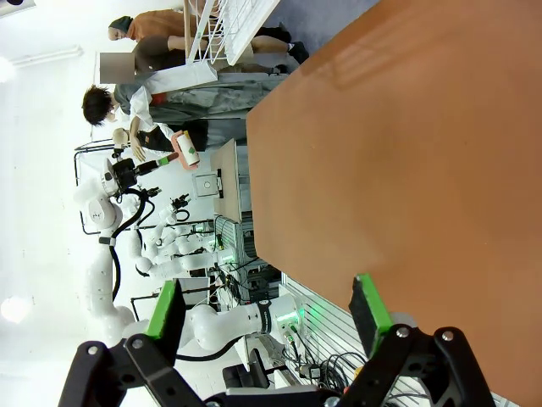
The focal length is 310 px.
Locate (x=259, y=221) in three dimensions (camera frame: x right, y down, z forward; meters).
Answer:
(-0.053, 0.054, 1.346)

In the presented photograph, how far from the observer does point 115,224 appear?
912 millimetres

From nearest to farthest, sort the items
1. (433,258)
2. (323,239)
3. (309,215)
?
(433,258) < (323,239) < (309,215)

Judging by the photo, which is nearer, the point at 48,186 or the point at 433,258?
the point at 433,258

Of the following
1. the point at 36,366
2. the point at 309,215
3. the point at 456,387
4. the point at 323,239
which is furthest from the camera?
the point at 36,366

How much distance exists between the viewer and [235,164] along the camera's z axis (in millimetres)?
2014

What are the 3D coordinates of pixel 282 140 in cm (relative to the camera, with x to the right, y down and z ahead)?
(3.6, -22.8, 99.6)

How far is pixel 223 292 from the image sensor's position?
2.543 metres

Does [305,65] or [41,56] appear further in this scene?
[41,56]

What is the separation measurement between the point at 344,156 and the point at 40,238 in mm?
3182

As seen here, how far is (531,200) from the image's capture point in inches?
9.96

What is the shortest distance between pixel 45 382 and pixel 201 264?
8.196 feet

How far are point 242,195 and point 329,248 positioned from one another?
52.75 inches

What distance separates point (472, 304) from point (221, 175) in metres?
2.224

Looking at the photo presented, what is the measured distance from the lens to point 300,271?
0.924m

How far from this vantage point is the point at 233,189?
209.6cm

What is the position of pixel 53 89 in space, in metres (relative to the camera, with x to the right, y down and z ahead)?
(-2.364, -1.302, 2.549)

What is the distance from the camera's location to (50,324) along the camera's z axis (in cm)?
251.5

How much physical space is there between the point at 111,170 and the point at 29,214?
2.566 metres

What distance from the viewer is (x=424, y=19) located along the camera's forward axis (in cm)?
36.2

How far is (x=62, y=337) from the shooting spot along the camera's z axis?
8.375ft

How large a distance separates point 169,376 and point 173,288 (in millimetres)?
53

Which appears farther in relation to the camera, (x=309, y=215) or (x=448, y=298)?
(x=309, y=215)
